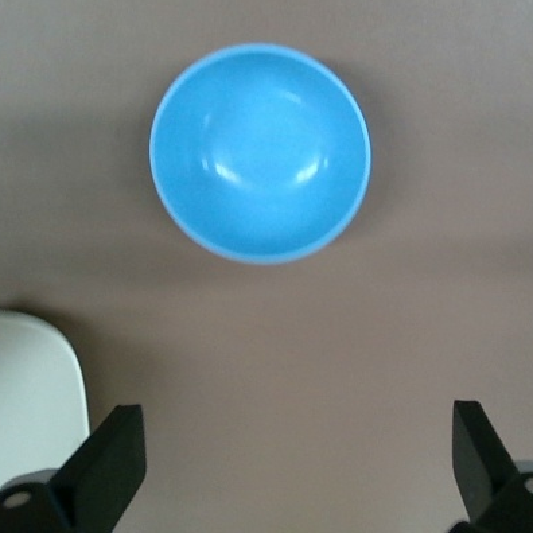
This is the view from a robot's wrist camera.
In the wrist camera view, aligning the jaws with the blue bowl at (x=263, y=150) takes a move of 4.0 centimeters to the left and 9.0 centimeters up.
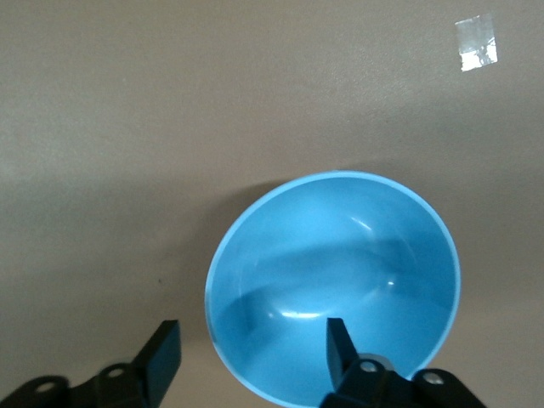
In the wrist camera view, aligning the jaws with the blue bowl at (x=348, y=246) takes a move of 5.8 centimeters to the right and 3.3 centimeters up.
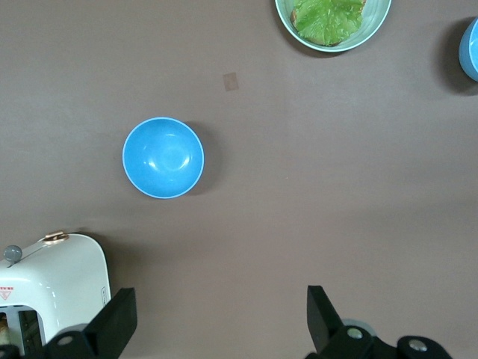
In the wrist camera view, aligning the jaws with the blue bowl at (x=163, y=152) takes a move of 13.1 centimeters to the left and 8.4 centimeters up.
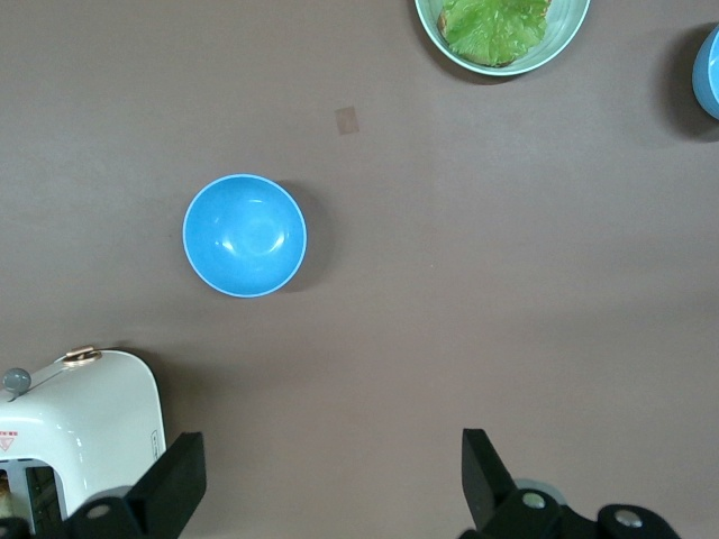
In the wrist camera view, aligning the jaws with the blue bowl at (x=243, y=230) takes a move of 13.3 centimeters to the left and 8.3 centimeters up.
